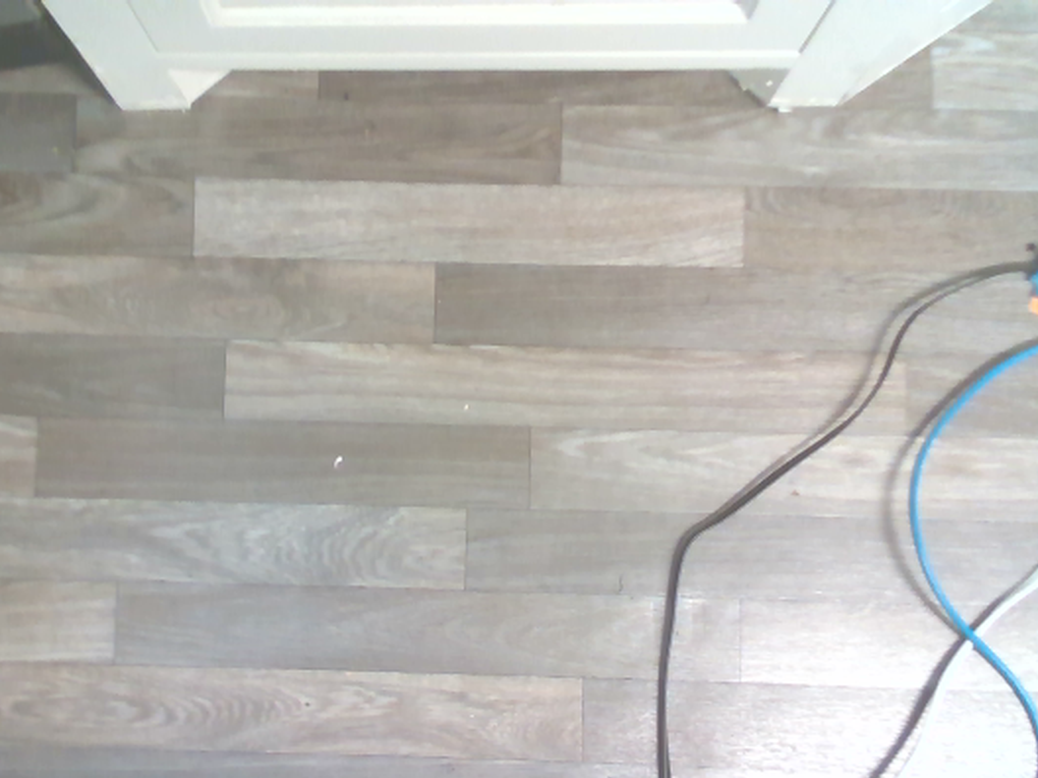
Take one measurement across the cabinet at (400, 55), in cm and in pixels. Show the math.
Physical size ≈ 63.3 cm
Endpoints: (81, 55), (913, 55)
Size in pixels = 913 − 81 = 832 px
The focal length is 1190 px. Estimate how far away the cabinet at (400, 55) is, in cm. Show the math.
Distance from the camera = focal length × physical size / size in pixels = 1190 × 63.3 / 832 = 90.5 cm
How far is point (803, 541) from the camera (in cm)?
95.3
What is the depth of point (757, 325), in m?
0.96
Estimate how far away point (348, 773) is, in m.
0.95
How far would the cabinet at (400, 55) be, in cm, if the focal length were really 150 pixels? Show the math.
Distance from the camera = focal length × physical size / size in pixels = 150 × 63.3 / 832 = 11.4 cm
